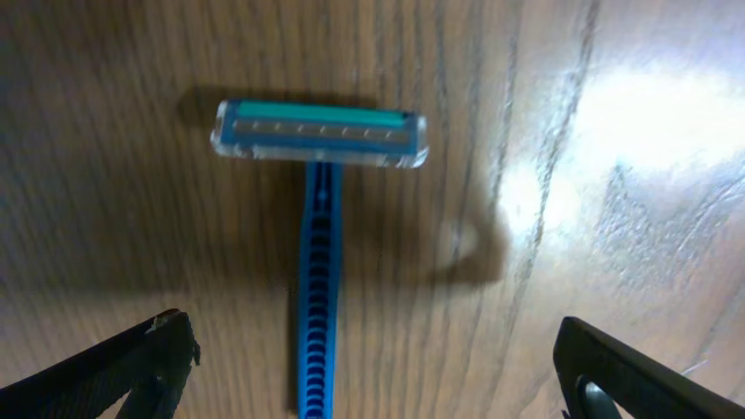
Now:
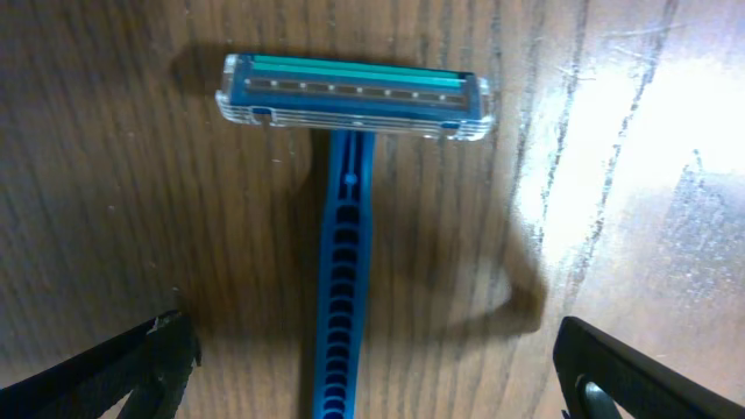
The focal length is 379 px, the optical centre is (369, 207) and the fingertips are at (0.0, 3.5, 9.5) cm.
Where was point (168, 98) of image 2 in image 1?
[175, 130]
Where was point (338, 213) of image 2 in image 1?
[313, 222]
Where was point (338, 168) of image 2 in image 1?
[312, 185]
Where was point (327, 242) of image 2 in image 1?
[305, 245]
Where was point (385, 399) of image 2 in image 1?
[363, 339]
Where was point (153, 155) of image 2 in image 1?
[163, 175]
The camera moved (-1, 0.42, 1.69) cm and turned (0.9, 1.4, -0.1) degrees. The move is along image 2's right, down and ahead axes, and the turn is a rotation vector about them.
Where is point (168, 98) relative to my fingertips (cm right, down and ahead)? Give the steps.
In image 1: (175, 130)
Lens distortion: small
With the camera's turn undone = (175, 130) rotated by (-0.9, -1.4, 0.1) degrees = (164, 135)
Parallax in y = 135 − 98 = 37 px
Pixels from centre = 135 − 207 = -72 px
Depth = (focal length × move down − pixels from centre × move ahead) ÷ parallax = (379 × 0.42 − (-72) × 1.69) ÷ 37 = (159.18 − (-121.68)) ÷ 37 = 280.86 ÷ 37 = 7.6 cm
Right of the camera = (x − centre x) × depth ÷ focal length = (168 − 369) × 7.6 ÷ 379 = -4.0 cm
Down from the camera = (y − centre y) × depth ÷ focal length = (98 − 207) × 7.6 ÷ 379 = -2.2 cm
Offset = (right, down, depth) − fingertips = (-4.0, -2.2, 7.6) − (0.0, 3.5, 9.5) = (-4.0, -5.7, -1.9) cm
Is that point where the fingertips would close? no
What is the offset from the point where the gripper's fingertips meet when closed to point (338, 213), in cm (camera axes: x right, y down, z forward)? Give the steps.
In image 1: (313, 222)
Lens distortion: small
With the camera's turn undone = (313, 222) rotated by (-0.9, -1.4, 0.1) degrees = (303, 228)
Parallax in x = 303 − 338 = -35 px
Pixels from centre = 303 − 369 = -66 px
Depth = (focal length × move right − pixels from centre × move ahead) ÷ parallax = (379 × (-1) − (-66) × 1.69) ÷ (-35) = (-379 − (-111.54)) ÷ (-35) = -267.46 ÷ (-35) = 7.6 cm
Right of the camera = (x − centre x) × depth ÷ focal length = (338 − 369) × 7.6 ÷ 379 = -0.6 cm
Down from the camera = (y − centre y) × depth ÷ focal length = (213 − 207) × 7.6 ÷ 379 = 0.1 cm
Offset = (right, down, depth) − fingertips = (-0.6, 0.1, 7.6) − (0.0, 3.5, 9.5) = (-0.6, -3.4, -1.9) cm
Is that point where the fingertips would close? no
